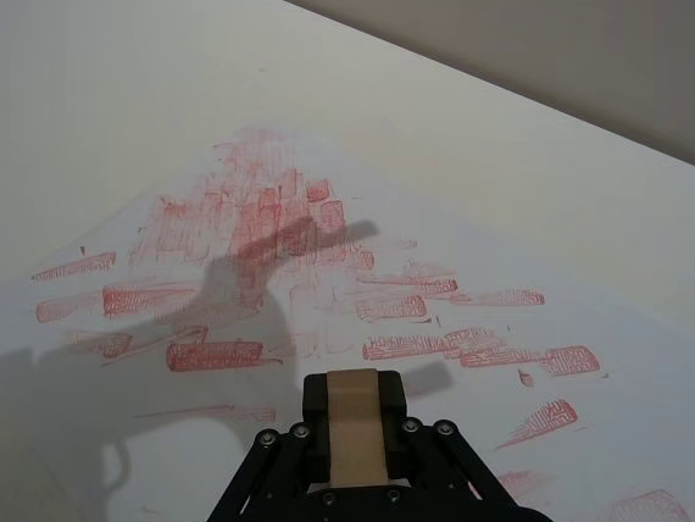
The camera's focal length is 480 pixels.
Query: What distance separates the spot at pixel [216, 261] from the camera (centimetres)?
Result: Roughly 23.0 cm
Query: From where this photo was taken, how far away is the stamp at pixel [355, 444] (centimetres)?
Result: Roughly 14.3 cm
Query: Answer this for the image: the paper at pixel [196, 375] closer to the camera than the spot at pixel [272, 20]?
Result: Yes
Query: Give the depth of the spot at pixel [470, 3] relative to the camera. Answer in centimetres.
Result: Roughly 32.0 cm
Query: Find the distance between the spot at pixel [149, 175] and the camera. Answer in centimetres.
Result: Roughly 26.8 cm
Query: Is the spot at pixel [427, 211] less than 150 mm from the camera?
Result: No
